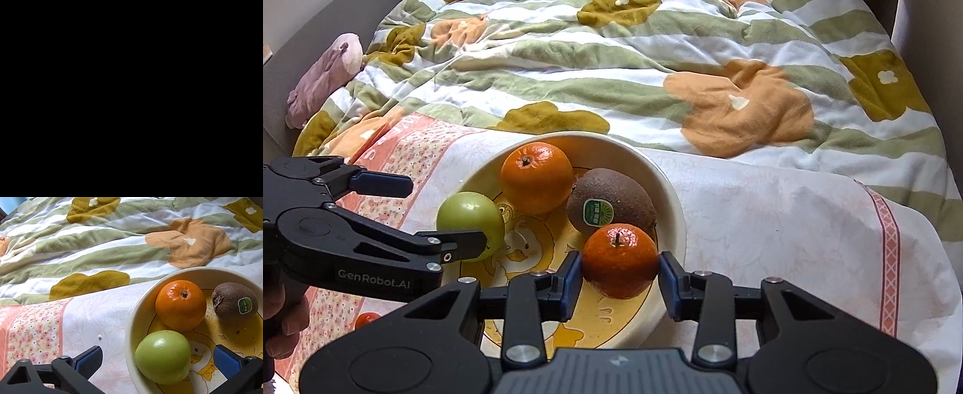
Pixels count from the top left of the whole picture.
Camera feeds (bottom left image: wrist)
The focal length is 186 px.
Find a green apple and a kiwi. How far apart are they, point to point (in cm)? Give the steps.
Green apple: pixel (163, 361), depth ≈ 15.4 cm
Kiwi: pixel (235, 303), depth ≈ 19.2 cm
Gap in the image plane ≈ 9.5 cm
Depth gap = 19.2 - 15.4 = 3.8 cm
Total distance = √(gap in the image plane² + depth gap²) = √(9.5² + 3.8²) = 10.2 cm
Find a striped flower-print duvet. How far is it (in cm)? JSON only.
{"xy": [111, 232], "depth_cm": 60.8}
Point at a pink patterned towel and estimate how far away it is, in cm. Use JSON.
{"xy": [24, 332], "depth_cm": 22.7}
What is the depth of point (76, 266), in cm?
54.6
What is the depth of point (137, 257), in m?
0.531
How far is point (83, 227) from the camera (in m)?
0.631
